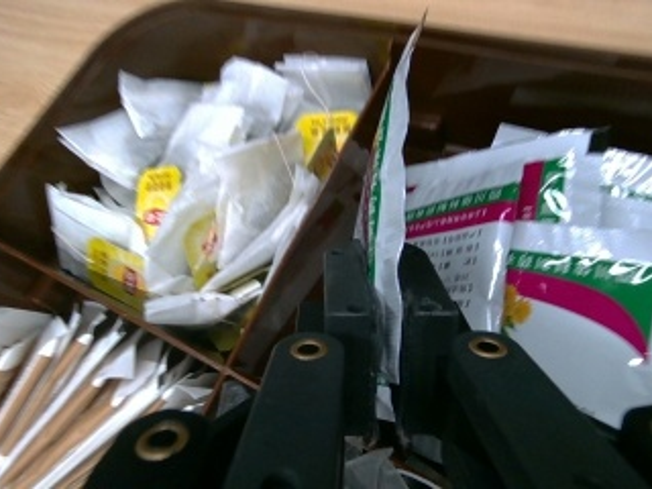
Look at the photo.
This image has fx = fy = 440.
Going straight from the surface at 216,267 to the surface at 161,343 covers 3 cm.
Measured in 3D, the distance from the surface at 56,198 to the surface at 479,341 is 17 cm.
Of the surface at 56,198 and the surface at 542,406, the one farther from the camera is the surface at 56,198.
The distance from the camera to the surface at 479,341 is 7 cm.
